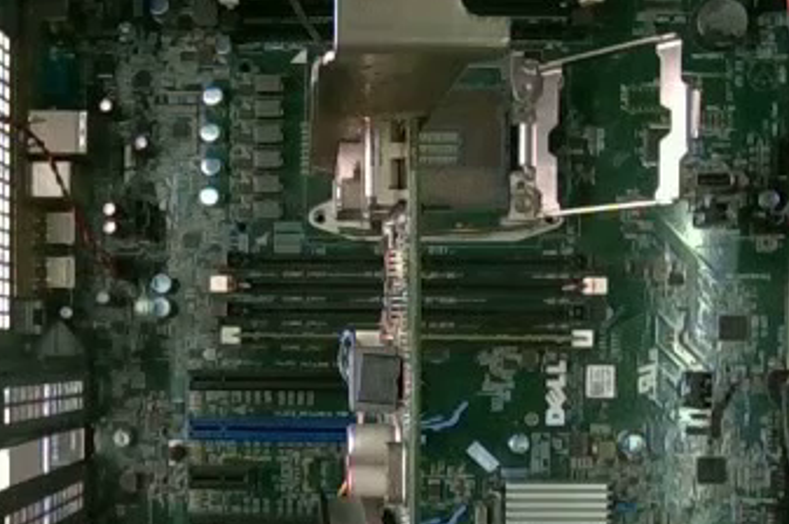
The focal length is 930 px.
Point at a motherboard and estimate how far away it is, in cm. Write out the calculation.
Location: (591, 480)
Opposite edges: (65, 321), (786, 307)
Apparent size = √((786 − 65)² + (321 − 307)²) = 721 px
True size ≈ 29.6 cm
Depth = focal length × true size ÷ apparent size = 930 × 29.6 ÷ 721 = 38.2 cm
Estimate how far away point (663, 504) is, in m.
0.375
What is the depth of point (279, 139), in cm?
37.6
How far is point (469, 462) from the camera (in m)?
0.379
